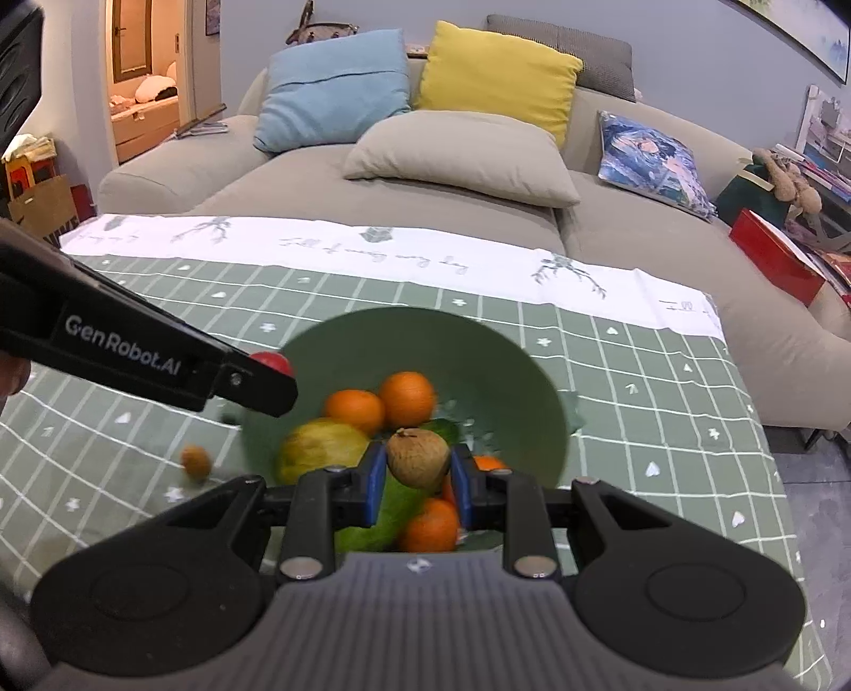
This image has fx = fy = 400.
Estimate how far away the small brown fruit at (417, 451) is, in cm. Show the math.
Real size: about 2.3 cm
Edge pixels: (411, 487), (421, 429)
Size in pixels = sqrt((421 - 411)^2 + (487 - 429)^2) = 59 px
Depth = focal length * real size / size in pixels = 400 * 2.3 / 59 = 15.6 cm
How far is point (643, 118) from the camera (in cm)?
94.6
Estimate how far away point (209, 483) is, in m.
0.260
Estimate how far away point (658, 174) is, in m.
0.798
